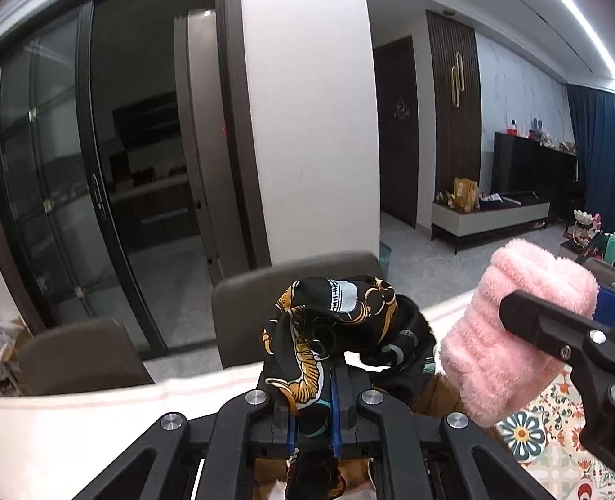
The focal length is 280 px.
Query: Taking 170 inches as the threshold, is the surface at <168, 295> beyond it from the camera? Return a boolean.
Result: false
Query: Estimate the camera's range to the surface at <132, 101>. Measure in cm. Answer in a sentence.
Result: Measured from the camera, the surface at <132, 101> is 236.3 centimeters away.
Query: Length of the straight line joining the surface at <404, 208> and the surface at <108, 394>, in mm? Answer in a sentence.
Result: Measured point to point, the surface at <404, 208> and the surface at <108, 394> are 3080 millimeters apart.
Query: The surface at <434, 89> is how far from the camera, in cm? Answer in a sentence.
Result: The surface at <434, 89> lies at roughly 198.6 centimeters from the camera.
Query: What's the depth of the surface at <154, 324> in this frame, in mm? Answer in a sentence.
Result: In this image, the depth of the surface at <154, 324> is roughly 1380 millimeters.
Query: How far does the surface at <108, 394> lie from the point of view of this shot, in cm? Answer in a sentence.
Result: The estimated depth of the surface at <108, 394> from the camera is 38.1 centimeters.
